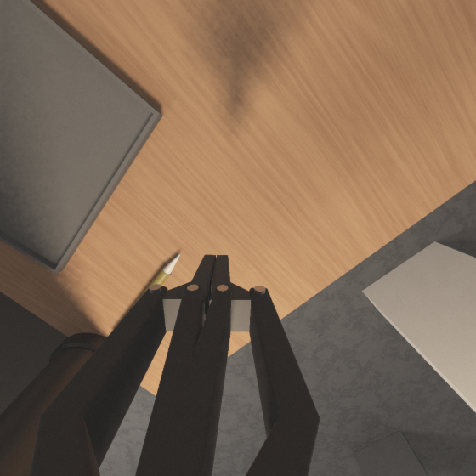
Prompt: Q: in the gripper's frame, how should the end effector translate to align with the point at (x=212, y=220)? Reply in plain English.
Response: Move the gripper 13 millimeters to the left and 1 millimeter up.

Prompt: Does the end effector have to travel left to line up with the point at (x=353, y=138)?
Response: No.

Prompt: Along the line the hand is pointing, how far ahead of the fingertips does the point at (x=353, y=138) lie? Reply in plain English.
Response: 108 millimeters in the pointing direction.

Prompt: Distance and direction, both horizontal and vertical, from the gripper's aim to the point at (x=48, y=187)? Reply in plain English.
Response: Move the gripper 178 millimeters to the left and 36 millimeters up.

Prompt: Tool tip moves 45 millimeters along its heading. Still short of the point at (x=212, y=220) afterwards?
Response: Yes.

